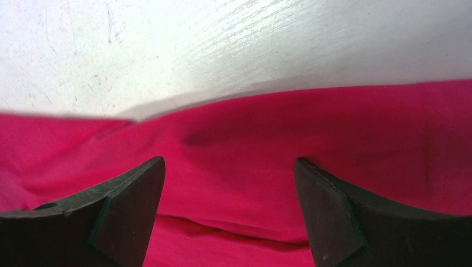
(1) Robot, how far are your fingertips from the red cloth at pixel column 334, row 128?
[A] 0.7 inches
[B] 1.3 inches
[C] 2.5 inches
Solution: C
